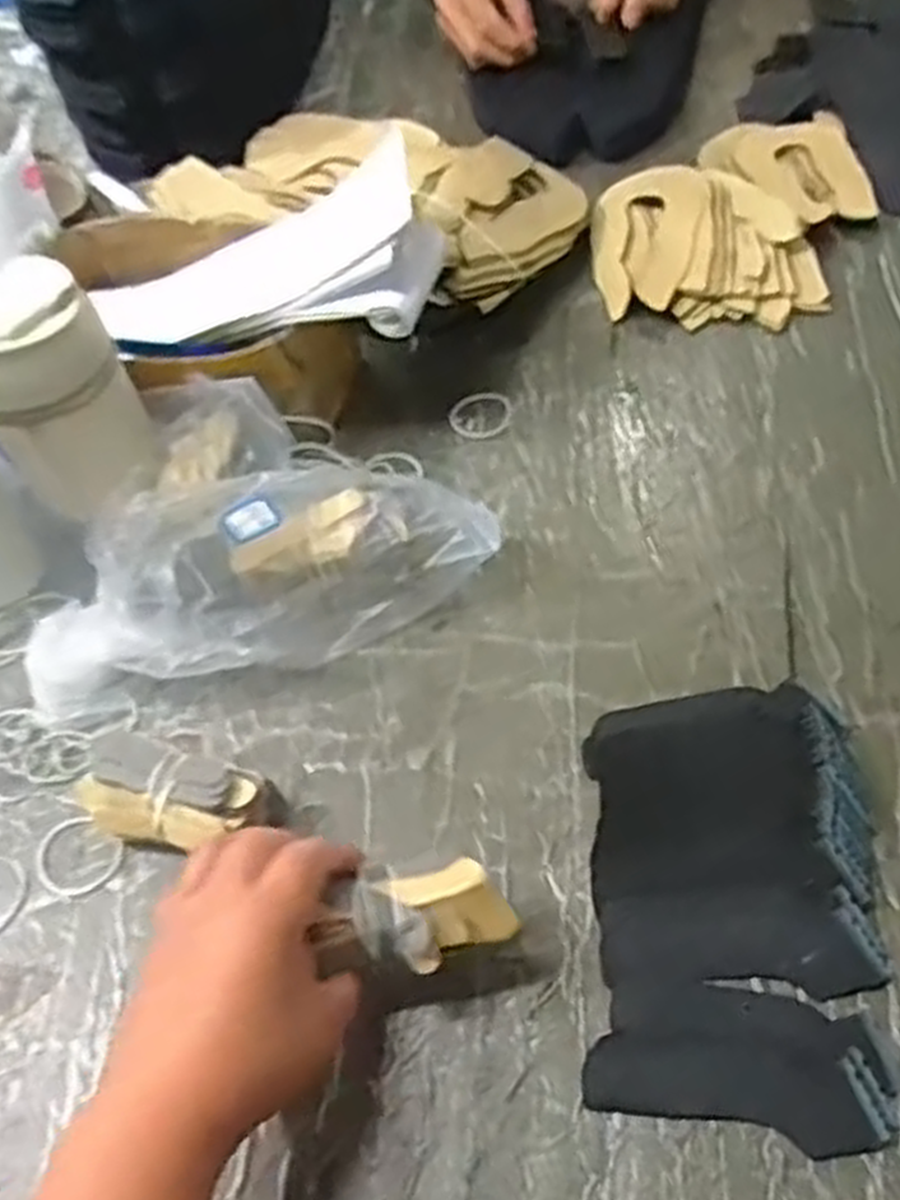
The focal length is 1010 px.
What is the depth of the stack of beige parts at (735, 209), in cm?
74.9
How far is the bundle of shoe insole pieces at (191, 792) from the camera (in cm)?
51.0
